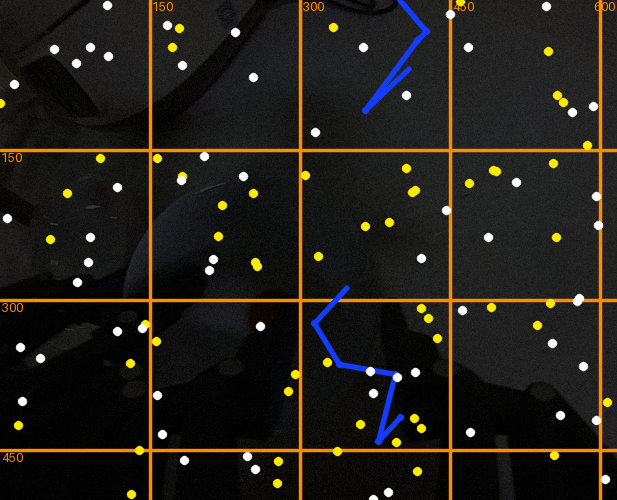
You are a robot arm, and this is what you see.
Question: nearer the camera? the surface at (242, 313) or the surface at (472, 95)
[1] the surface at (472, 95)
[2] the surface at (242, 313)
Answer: [2] the surface at (242, 313)

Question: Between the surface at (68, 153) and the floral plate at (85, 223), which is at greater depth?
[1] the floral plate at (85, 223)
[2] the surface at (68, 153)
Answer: [2] the surface at (68, 153)

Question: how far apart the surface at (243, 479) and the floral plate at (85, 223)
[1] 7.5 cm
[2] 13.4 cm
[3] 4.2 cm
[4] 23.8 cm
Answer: [4] 23.8 cm

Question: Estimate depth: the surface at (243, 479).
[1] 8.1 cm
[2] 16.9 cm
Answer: [2] 16.9 cm

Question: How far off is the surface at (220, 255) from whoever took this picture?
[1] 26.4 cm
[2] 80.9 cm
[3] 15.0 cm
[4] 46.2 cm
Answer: [3] 15.0 cm

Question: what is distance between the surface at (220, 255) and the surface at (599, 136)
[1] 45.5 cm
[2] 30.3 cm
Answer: [2] 30.3 cm

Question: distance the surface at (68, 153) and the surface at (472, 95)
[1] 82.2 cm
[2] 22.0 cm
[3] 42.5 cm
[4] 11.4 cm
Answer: [3] 42.5 cm

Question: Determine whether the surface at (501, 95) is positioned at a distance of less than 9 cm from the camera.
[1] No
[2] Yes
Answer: [1] No

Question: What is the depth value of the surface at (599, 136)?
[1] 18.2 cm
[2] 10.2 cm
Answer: [1] 18.2 cm

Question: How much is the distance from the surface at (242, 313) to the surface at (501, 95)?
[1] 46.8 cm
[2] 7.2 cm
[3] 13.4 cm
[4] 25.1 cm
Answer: [4] 25.1 cm

